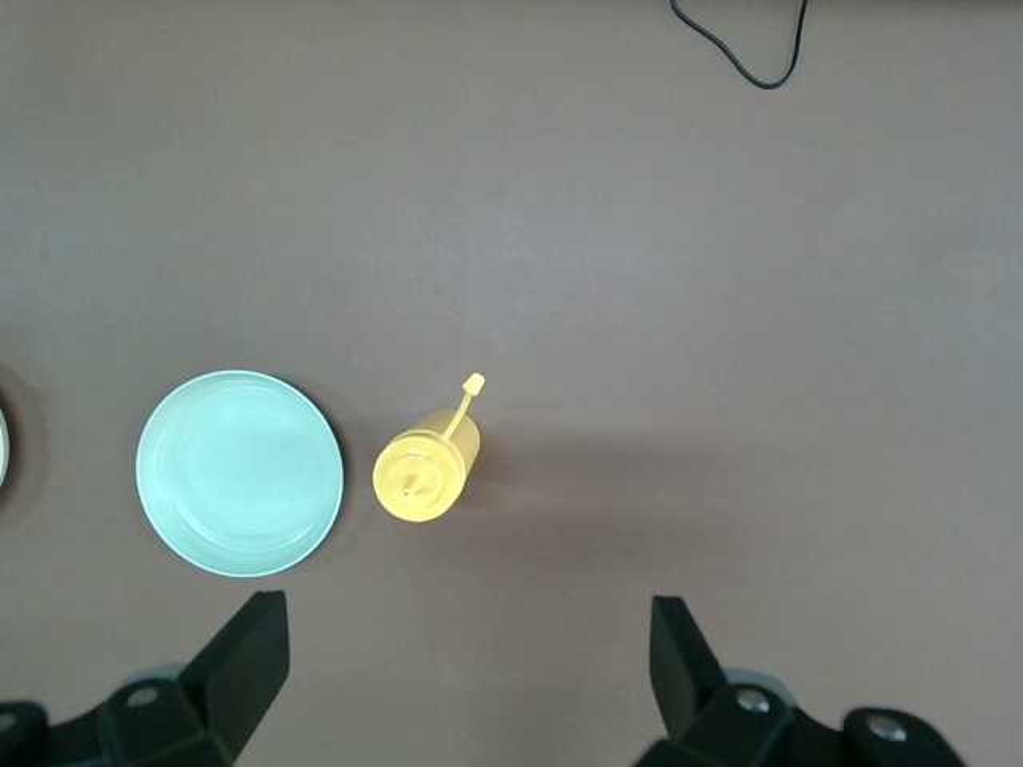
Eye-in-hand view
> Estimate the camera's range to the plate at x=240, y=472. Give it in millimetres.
597 mm
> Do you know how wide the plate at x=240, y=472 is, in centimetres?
19.5 cm
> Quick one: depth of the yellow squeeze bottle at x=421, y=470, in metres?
0.425 m
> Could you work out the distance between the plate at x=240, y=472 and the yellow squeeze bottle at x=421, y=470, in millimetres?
266 mm
